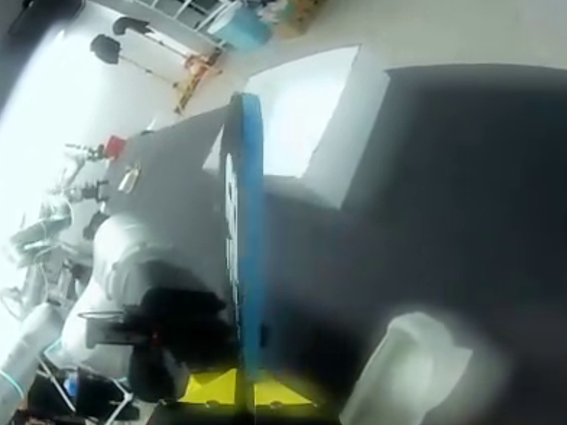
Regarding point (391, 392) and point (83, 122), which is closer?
point (391, 392)

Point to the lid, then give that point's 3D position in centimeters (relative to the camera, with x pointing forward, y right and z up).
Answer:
(317, 127), at (46.6, 5.4, 13.3)

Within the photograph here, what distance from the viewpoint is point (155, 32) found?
12.942 ft

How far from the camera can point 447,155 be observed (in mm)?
392

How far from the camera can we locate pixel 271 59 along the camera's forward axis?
9.979 feet

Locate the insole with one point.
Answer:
(248, 229)

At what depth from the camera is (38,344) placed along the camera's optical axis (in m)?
0.443

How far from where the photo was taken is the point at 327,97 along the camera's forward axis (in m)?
0.482

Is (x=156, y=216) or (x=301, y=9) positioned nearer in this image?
(x=156, y=216)

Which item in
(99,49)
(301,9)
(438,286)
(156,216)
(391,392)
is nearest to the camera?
(391,392)

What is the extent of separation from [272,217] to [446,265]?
36.8 cm

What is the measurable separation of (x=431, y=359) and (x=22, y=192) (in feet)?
14.810

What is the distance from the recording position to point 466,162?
0.365m

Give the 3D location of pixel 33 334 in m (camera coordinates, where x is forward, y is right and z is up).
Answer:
(0.446, -0.526, -0.239)

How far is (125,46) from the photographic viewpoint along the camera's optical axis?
3729mm

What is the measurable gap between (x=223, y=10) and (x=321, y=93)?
391.8 centimetres

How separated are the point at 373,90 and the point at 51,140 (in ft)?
14.170

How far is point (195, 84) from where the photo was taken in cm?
480.2

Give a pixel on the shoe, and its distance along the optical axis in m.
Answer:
(411, 388), 0.240 m

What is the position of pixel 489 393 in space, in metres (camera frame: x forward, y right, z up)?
(0.230, 0.232, -0.179)
